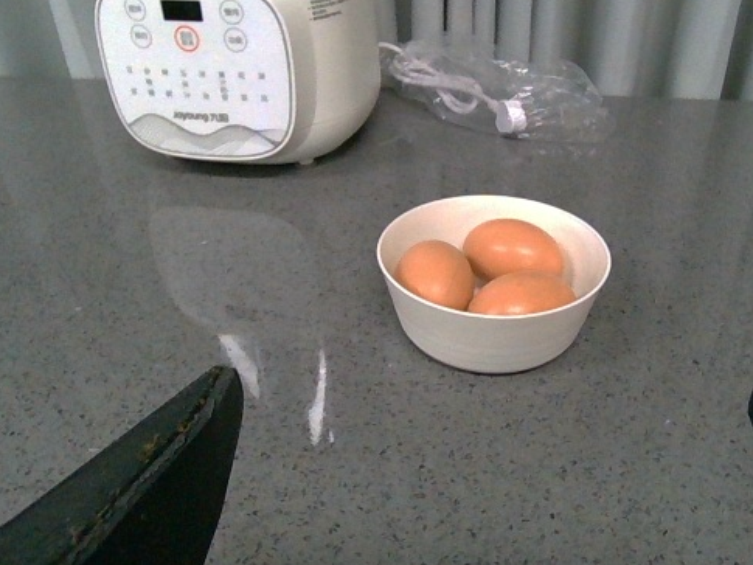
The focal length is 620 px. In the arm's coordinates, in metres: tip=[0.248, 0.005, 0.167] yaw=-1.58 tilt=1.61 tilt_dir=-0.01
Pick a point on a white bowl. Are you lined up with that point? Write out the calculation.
White bowl: pixel (494, 332)
Where the gripper would land if lowered straight down: below the image
Gap right in the image ~ 0.016 m
Gap up in the image ~ 0.149 m
Image right, in the arm's axes = (cos(yaw), sin(yaw)) = (cos(-1.58), sin(-1.58)) = (-0.009, -1.000)
Image up, in the arm's axes = (-sin(yaw), cos(yaw)) = (1.000, -0.009)
Move = gap right * image right + gap up * image up = 0.016 * (-0.009, -1.000) + 0.149 * (1.000, -0.009) = (0.149, -0.017) m
Target = tip + move = (0.248, 0.005) + (0.149, -0.017) = (0.397, -0.012) m
Distance to move = sqrt(0.149**2 + (-0.017)**2) = 0.150 m
Lined up (within 0.02 m)? 0.150 >= 0.02, so no
